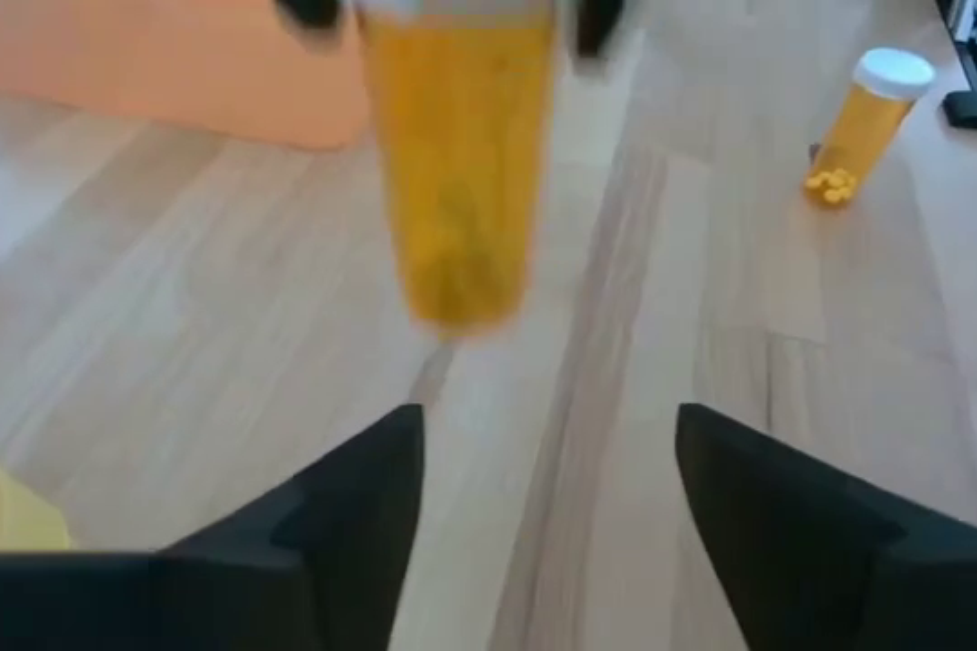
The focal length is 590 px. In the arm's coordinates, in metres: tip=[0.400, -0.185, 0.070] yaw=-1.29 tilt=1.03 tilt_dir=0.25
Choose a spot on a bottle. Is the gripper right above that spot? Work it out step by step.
Bottle: pixel (891, 73)
Spot straight below the gripper: (522, 562)
Offset right in the picture: about 0.139 m
Offset up in the picture: about 0.162 m
Picture right, in the arm's axes = (cos(yaw), sin(yaw)) = (cos(-1.29), sin(-1.29)) = (0.277, -0.961)
Picture up, in the arm's axes = (-sin(yaw), cos(yaw)) = (0.961, 0.277)
Move = offset right * picture right + offset up * picture up = 0.139 * (0.277, -0.961) + 0.162 * (0.961, 0.277) = (0.194, -0.089) m
New position = tip + move = (0.400, -0.185) + (0.194, -0.089) = (0.594, -0.274) m
Length of the move = sqrt(0.194^2 + (-0.089)^2) = 0.213 m
Lined up (within 0.02 m)? 0.213 >= 0.02, so no
